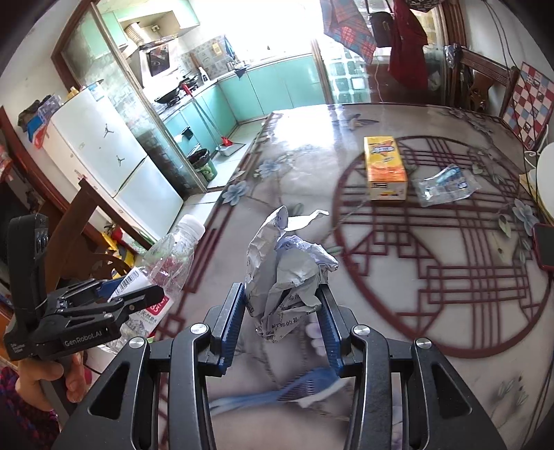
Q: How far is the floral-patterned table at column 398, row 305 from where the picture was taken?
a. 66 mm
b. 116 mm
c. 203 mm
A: c. 203 mm
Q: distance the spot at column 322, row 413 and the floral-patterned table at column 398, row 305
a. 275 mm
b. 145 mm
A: b. 145 mm
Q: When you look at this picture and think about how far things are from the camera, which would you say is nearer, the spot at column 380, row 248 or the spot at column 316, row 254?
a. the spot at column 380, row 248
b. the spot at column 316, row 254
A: b. the spot at column 316, row 254
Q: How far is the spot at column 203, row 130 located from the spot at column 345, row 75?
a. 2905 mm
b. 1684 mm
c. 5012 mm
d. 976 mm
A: b. 1684 mm
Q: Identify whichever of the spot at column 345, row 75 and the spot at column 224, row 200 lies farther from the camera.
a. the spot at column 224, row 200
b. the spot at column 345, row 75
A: b. the spot at column 345, row 75
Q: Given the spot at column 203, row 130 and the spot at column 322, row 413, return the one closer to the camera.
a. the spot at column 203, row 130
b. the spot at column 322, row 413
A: b. the spot at column 322, row 413
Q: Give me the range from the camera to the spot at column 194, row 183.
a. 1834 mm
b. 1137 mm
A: a. 1834 mm
